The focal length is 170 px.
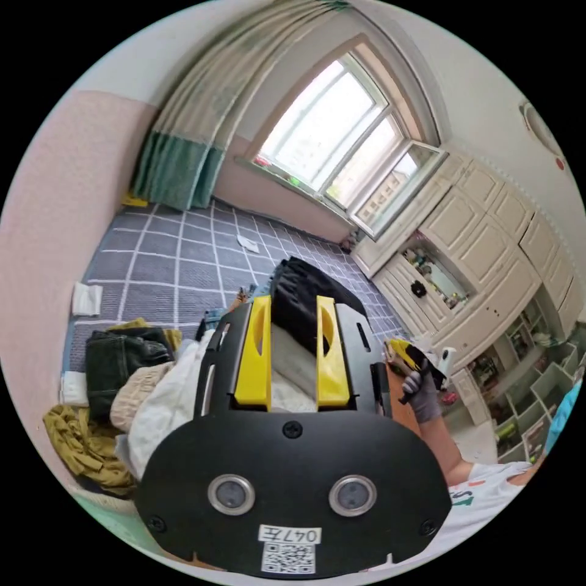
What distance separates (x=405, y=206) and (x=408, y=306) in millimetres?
1932

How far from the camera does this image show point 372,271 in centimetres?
322.5

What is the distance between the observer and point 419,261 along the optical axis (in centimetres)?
282.4

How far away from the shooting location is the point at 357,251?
137.37 inches

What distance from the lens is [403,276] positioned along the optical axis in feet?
9.295

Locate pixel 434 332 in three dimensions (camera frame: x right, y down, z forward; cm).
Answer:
(239.9, 57.9, 238.3)

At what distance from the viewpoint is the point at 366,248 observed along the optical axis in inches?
131.10

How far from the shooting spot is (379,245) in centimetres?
311.6

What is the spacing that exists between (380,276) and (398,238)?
0.837 meters

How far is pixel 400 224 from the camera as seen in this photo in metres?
2.773

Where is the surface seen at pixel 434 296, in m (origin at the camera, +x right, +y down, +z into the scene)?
(2.394, -0.033, 2.430)

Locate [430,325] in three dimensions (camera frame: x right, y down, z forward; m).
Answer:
(2.328, 0.466, 2.452)

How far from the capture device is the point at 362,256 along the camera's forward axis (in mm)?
3395

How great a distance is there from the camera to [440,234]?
2.330m

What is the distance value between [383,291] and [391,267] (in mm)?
495
